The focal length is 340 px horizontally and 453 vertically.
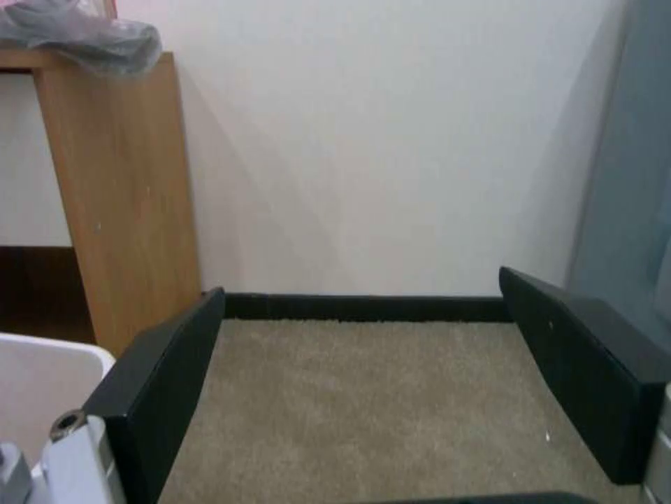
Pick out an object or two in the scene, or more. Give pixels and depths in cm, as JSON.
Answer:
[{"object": "garbage bag", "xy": [83, 35], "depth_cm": 37.2}, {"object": "trash can", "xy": [41, 392], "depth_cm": 29.8}]

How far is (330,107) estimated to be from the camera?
2.260 ft

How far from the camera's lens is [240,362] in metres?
0.743

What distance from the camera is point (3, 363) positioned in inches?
11.43

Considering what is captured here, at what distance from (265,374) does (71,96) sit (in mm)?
492

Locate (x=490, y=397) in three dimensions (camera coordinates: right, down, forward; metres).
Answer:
(0.306, 0.215, 0.672)

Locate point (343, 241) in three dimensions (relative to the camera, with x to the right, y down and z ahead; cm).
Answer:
(1.6, -2.1, 77.7)

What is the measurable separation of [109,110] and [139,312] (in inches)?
9.18

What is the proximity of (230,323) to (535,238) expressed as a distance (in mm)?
731

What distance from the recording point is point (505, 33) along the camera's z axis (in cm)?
64.0

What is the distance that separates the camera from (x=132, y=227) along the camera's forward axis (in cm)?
51.8

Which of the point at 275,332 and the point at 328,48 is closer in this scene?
the point at 328,48

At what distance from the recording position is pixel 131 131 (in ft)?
1.668

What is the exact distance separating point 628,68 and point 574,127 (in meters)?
0.120

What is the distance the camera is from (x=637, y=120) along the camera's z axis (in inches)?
21.92

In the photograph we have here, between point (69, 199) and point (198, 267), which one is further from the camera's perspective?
point (198, 267)

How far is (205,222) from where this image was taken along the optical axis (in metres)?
0.772

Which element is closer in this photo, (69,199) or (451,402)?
(69,199)
